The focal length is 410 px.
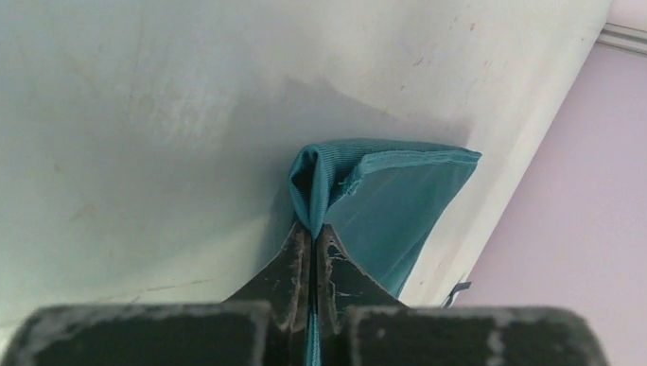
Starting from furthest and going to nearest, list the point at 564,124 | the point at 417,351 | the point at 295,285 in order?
the point at 564,124
the point at 295,285
the point at 417,351

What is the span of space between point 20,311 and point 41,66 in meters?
0.057

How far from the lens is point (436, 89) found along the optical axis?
226 mm

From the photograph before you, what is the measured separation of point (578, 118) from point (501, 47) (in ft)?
1.828

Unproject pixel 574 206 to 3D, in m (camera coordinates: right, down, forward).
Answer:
(0.448, 0.042, 0.723)

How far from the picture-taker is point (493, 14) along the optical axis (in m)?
0.241

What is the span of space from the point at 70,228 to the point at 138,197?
0.055 feet

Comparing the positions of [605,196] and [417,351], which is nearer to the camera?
[417,351]

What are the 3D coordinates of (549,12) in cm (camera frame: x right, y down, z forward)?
(19.1, -14.5, 34.4)

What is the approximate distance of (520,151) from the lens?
566 mm

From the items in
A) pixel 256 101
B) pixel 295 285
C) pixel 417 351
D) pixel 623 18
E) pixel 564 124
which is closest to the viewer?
pixel 417 351

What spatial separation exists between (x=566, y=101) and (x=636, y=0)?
0.189 metres

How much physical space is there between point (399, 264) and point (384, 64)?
0.529 ft

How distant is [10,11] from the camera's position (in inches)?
2.61

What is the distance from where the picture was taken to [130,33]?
83 millimetres

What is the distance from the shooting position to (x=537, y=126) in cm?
58.8

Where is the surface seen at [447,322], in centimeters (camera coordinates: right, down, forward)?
(1.0, 1.1, 3.3)

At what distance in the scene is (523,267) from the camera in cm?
75.8

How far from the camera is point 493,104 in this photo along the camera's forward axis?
33.6 centimetres

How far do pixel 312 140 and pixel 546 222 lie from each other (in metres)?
0.725

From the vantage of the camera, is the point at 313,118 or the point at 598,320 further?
the point at 598,320

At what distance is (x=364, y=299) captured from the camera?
8.0 centimetres
